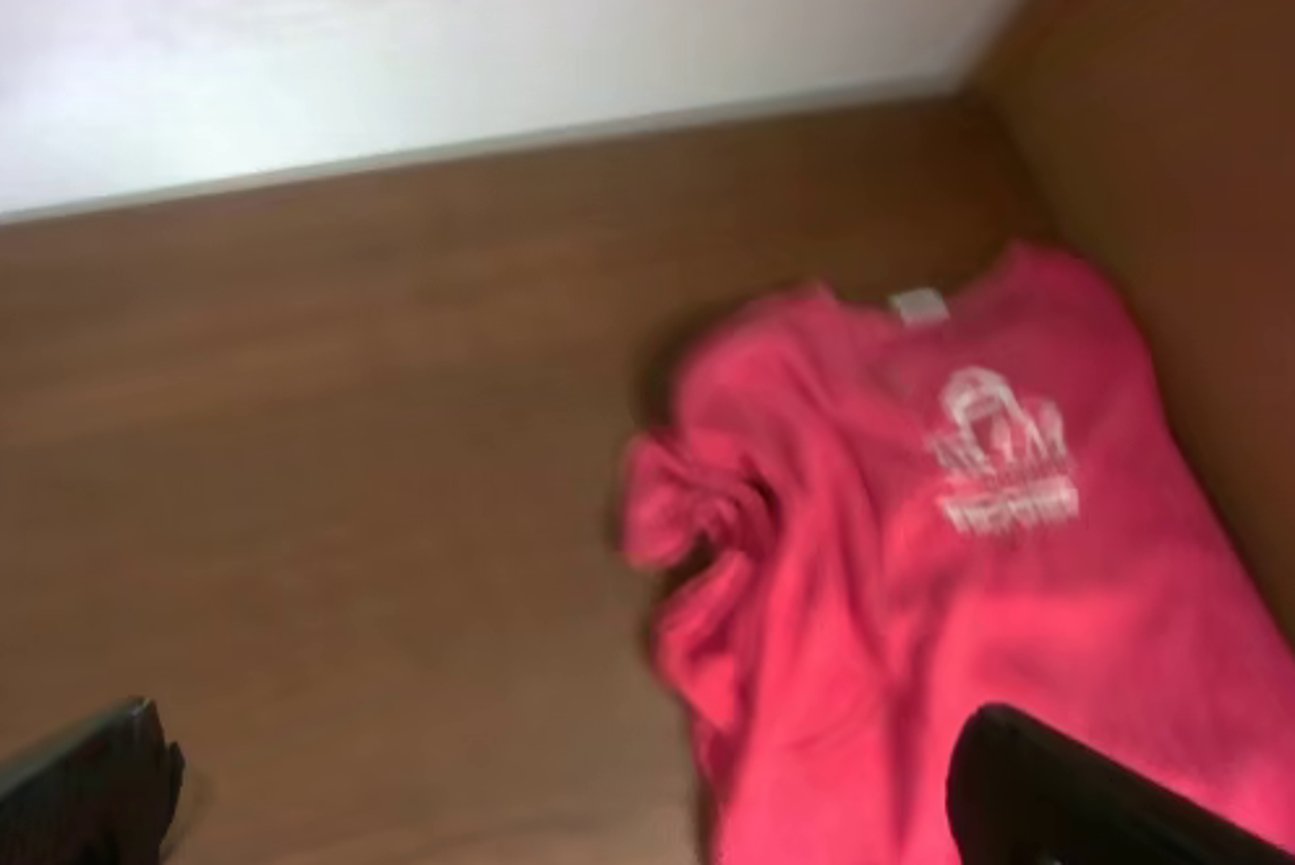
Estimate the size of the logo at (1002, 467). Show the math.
Physical size: about 10.1 cm
Edges: (985, 370), (1013, 527)
Apparent size = sqrt((1013 - 985)^2 + (527 - 370)^2) = 159 px
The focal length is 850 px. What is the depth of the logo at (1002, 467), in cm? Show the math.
Distance = focal length * physical size / apparent size = 850 * 10.1 / 159 = 54.0 cm
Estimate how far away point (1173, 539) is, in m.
0.513
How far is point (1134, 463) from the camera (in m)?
0.531
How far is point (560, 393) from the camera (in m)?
0.513
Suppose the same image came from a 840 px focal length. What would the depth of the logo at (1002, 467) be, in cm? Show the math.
Distance = focal length * physical size / apparent size = 840 * 10.1 / 159 = 53.4 cm
